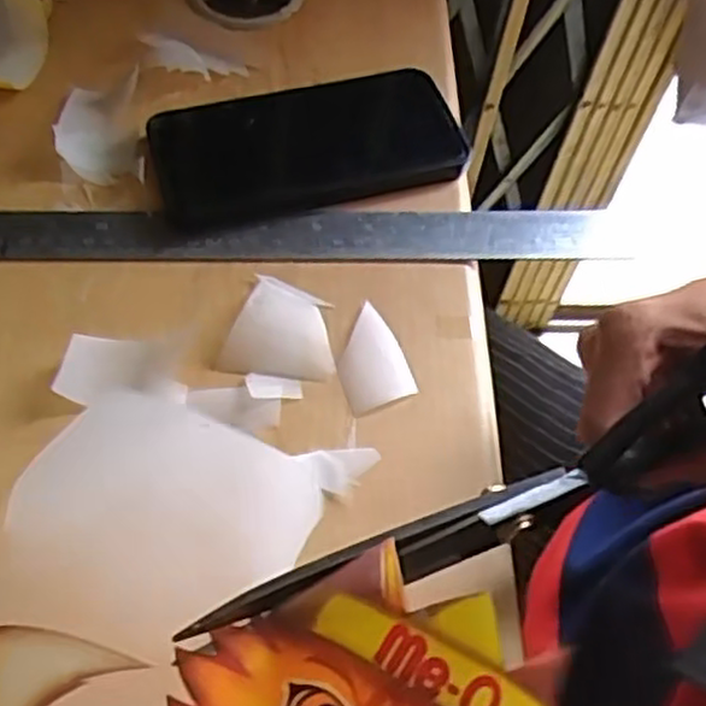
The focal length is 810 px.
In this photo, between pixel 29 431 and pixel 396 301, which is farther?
pixel 396 301

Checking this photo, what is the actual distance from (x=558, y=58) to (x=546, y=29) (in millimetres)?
113

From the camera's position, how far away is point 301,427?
33.7 centimetres

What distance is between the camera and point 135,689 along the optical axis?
21.9 centimetres

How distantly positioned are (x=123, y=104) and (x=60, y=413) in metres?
0.19

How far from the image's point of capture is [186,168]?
393 mm

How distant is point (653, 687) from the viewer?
367mm

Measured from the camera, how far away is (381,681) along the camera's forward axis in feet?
0.73

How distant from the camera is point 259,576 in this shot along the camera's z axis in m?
0.23

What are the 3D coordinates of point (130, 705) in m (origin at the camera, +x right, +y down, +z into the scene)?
(-0.061, 0.096, 0.219)

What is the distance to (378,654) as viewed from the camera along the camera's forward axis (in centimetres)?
22.2

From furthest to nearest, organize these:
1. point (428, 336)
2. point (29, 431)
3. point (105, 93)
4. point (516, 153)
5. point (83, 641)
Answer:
point (516, 153) → point (105, 93) → point (428, 336) → point (29, 431) → point (83, 641)

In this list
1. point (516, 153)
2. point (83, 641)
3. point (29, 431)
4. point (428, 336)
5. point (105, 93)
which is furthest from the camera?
point (516, 153)

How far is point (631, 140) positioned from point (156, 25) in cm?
65.9

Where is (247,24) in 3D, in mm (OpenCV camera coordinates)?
(-61, -191, 464)

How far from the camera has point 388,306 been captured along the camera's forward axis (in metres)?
0.37

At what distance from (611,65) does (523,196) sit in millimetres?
205

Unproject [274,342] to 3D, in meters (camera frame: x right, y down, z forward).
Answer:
(-0.035, -0.005, 0.353)

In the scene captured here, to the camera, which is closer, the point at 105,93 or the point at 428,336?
the point at 428,336

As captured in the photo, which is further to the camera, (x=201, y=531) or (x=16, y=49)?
(x=16, y=49)

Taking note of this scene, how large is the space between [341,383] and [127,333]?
0.320 feet

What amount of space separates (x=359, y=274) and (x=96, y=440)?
176mm

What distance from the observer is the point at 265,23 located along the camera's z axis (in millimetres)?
467
